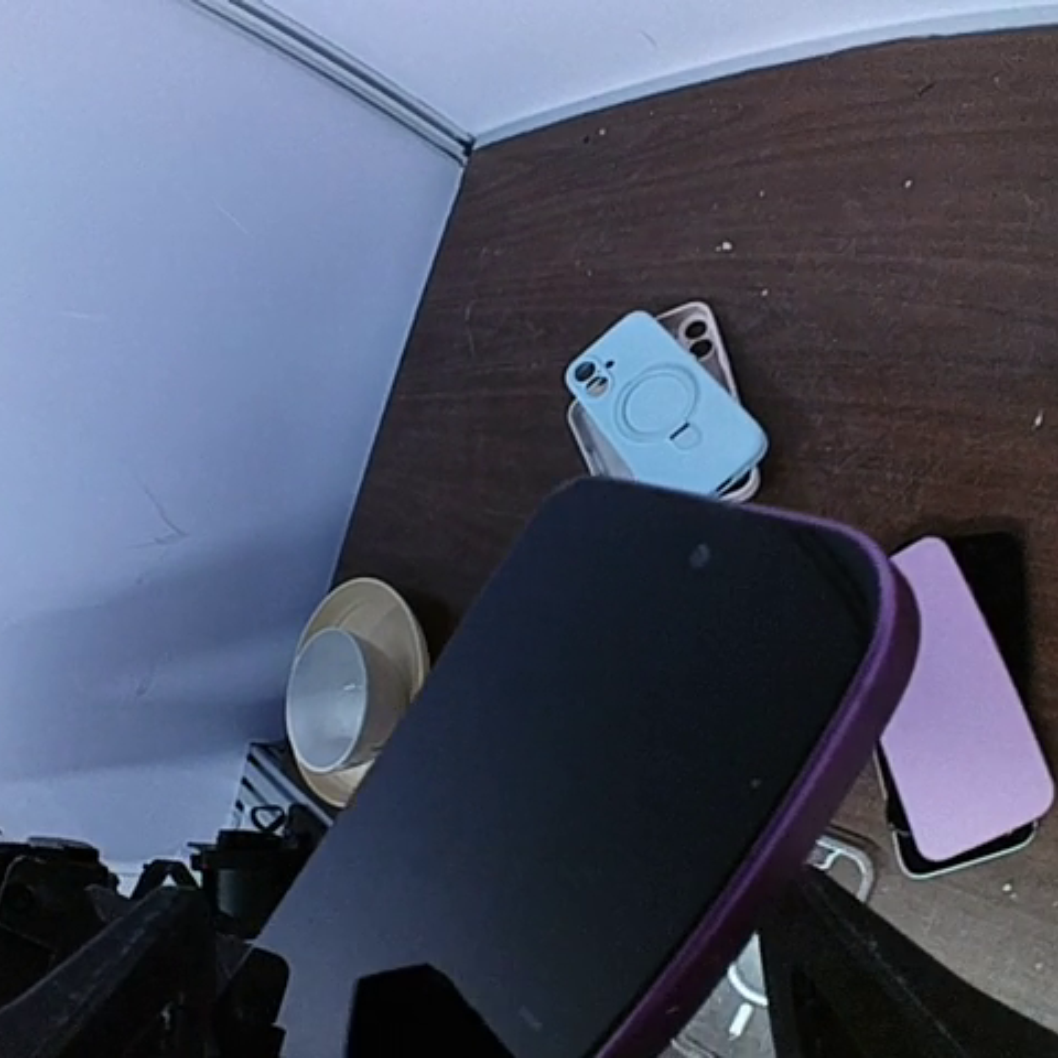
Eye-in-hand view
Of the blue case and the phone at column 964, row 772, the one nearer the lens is the phone.
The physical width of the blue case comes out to 7.3 centimeters.
